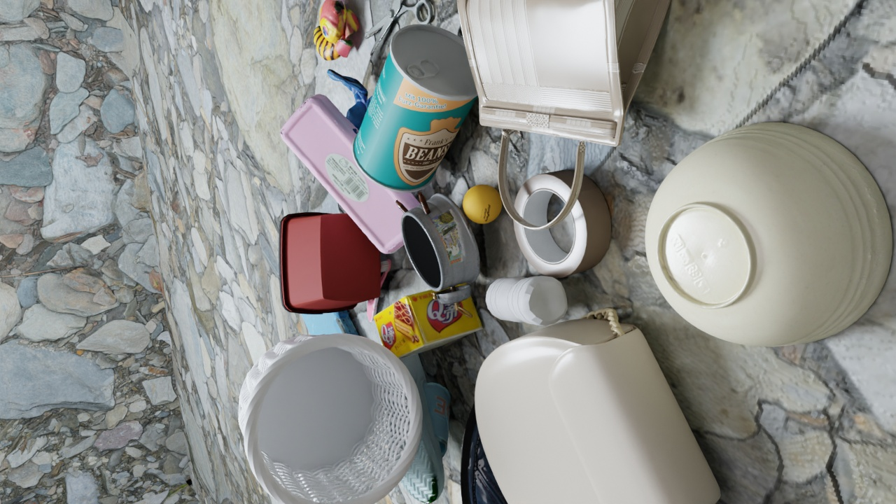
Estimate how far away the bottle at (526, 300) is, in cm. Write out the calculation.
Edges: (485, 300), (567, 300)
Actual span ≈ 7.9 cm
Apparent span = 567 - 485 = 82 px
Focal length ≈ 640 px
Depth = focal length × actual span / apparent span = 640 × 7.9 / 82 = 61.7 cm
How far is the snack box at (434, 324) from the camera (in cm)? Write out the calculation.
Edges: (379, 336), (475, 304)
Actual span ≈ 12.0 cm
Apparent span = √((475 - 379)² + (336 - 304)²) = 101 px
Depth = focal length × actual span / apparent span = 640 × 12.0 / 101 = 76.0 cm
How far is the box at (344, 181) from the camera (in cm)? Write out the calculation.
Edges: (291, 115), (403, 245)
Actual span ≈ 21.1 cm
Apparent span = √((403 - 291)² + (245 - 115)²) = 172 px
Depth = focal length × actual span / apparent span = 640 × 21.1 / 172 = 78.5 cm
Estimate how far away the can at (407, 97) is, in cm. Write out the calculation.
Edges: (448, 31), (390, 189)
Actual span ≈ 17.6 cm
Apparent span = √((448 - 390)² + (189 - 31)²) = 168 px
Depth = focal length × actual span / apparent span = 640 × 17.6 / 168 = 67.0 cm
